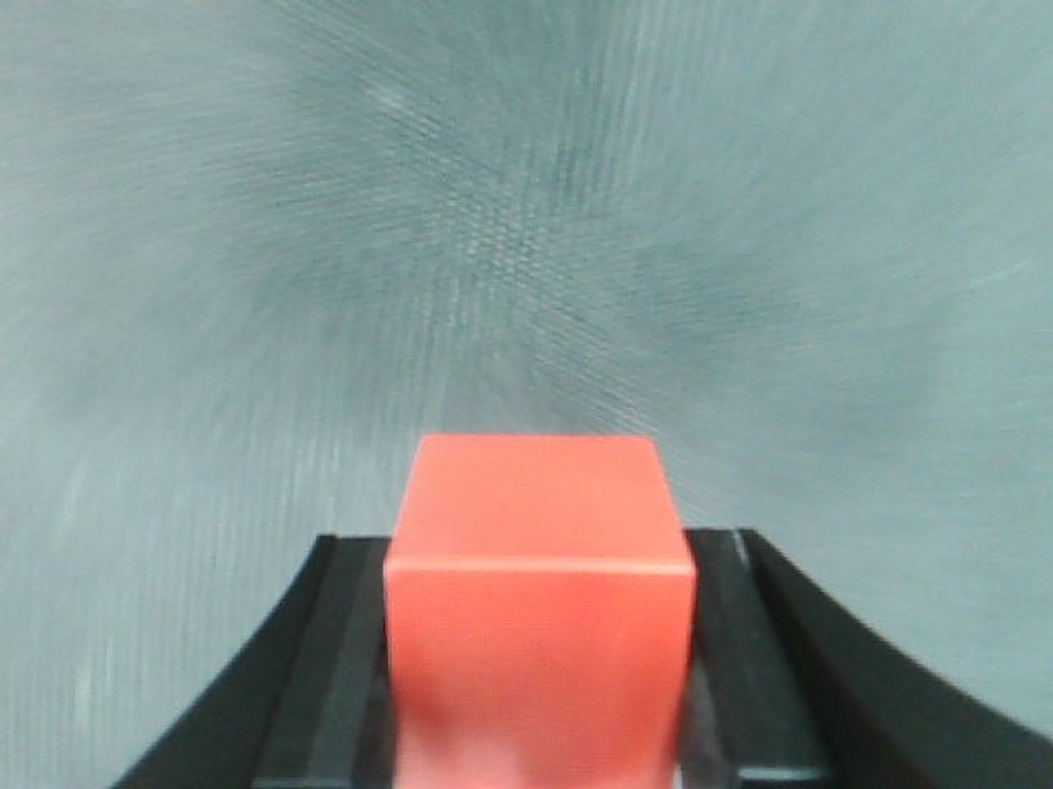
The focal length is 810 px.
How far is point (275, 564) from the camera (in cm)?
16.9
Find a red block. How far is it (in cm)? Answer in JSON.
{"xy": [538, 567], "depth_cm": 8.9}
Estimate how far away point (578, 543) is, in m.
0.092
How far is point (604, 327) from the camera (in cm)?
15.8
